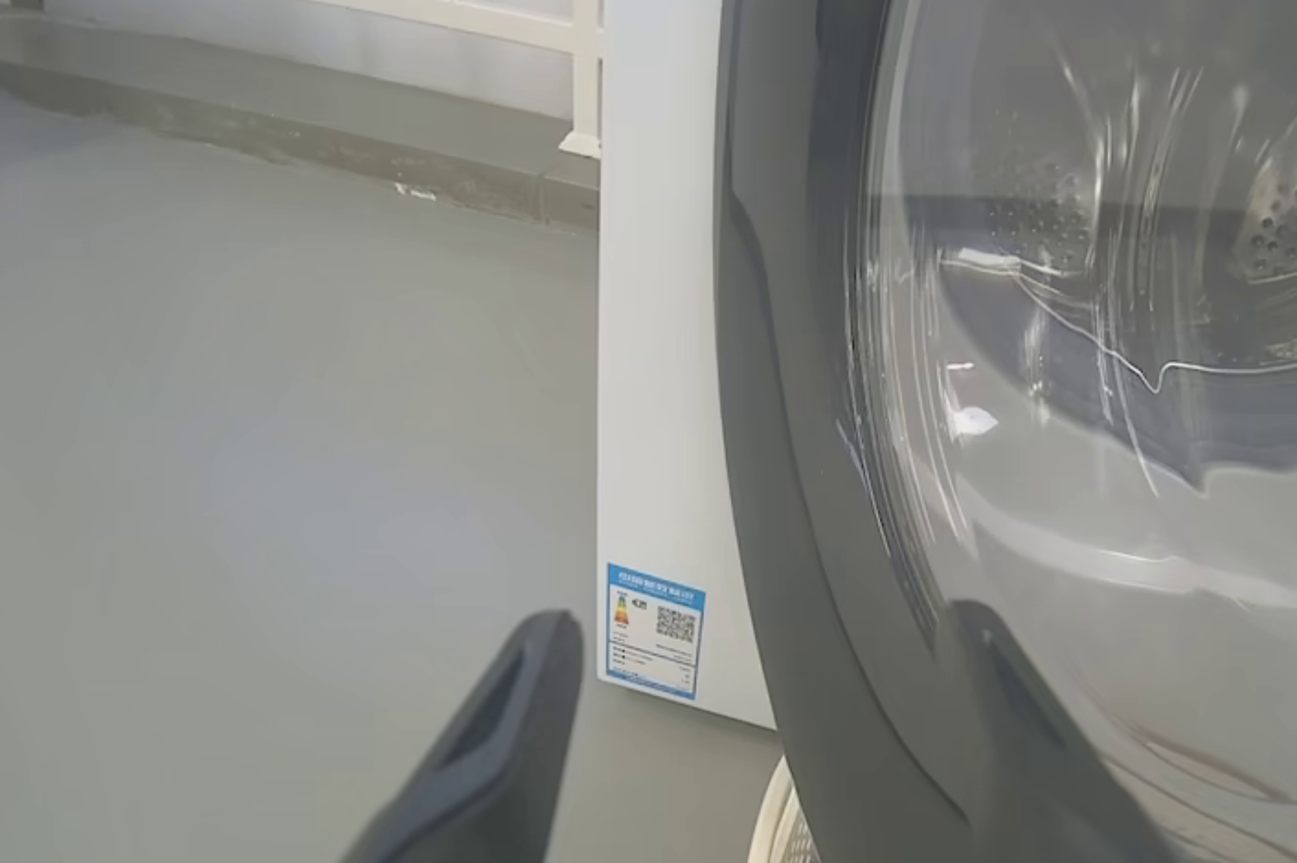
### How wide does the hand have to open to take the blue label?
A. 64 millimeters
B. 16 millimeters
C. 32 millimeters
A

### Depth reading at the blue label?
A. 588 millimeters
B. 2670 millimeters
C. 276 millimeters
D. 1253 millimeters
A

